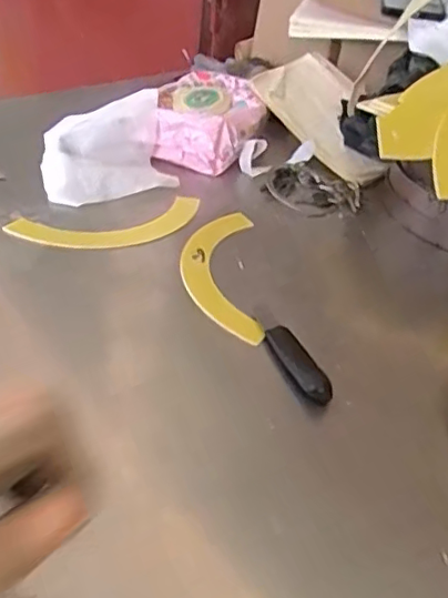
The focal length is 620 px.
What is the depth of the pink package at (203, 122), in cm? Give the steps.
Opposite edges: (156, 113), (267, 113)
Actual span ≈ 13.7 cm
Span in the image = 267 - 156 = 111 px
Depth = focal length · actual span / span in the image = 620 · 13.7 / 111 = 76.5 cm
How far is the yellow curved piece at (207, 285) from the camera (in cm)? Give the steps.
Opposite edges: (235, 212), (250, 345)
Actual span ≈ 12.0 cm
Span in the image = √((250 - 235)² + (345 - 212)²) = 134 px
Depth = focal length · actual span / span in the image = 620 · 12.0 / 134 = 55.5 cm
